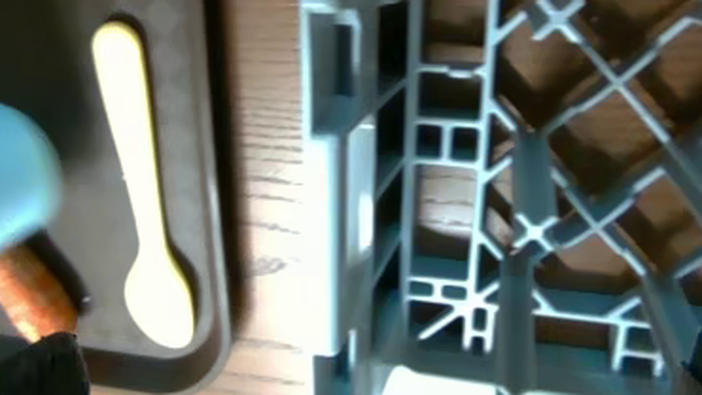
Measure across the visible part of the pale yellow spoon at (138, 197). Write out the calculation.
Actual size ≈ 15.5 cm
Edge pixels: (105, 24), (168, 347)
Apparent size = √((168 − 105)² + (347 − 24)²) = 329 px
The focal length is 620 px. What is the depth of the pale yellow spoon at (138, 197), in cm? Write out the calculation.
Distance from the camera = focal length × actual size / apparent size = 620 × 15.5 / 329 = 29.2 cm
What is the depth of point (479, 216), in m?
0.241
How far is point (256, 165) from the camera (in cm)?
26.9
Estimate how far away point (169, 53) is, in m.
0.256
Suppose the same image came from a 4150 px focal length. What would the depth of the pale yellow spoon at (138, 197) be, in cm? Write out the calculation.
Distance from the camera = focal length × actual size / apparent size = 4150 × 15.5 / 329 = 195.5 cm
